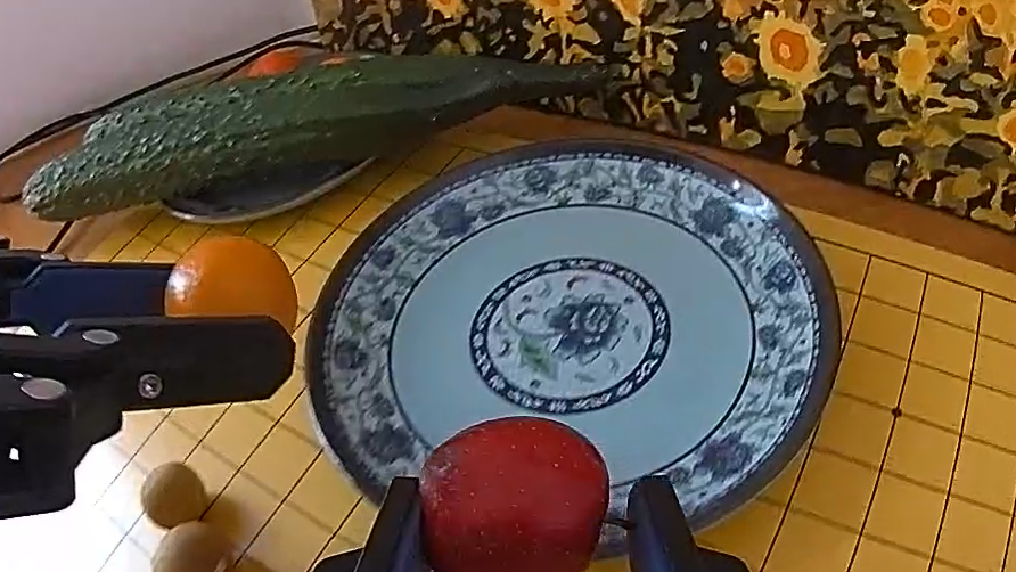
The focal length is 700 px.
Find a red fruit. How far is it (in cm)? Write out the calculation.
Pixel: (514, 504)
Edges: (420, 507), (608, 507)
Size in the image = 608 - 420 = 188 px
Physical size ≈ 2.9 cm
Distance = focal length · physical size / size in the image = 700 · 2.9 / 188 = 10.8 cm
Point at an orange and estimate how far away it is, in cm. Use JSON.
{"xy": [232, 282], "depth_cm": 15.4}
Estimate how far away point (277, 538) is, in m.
0.204
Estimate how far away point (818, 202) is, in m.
0.277
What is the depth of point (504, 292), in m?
0.253
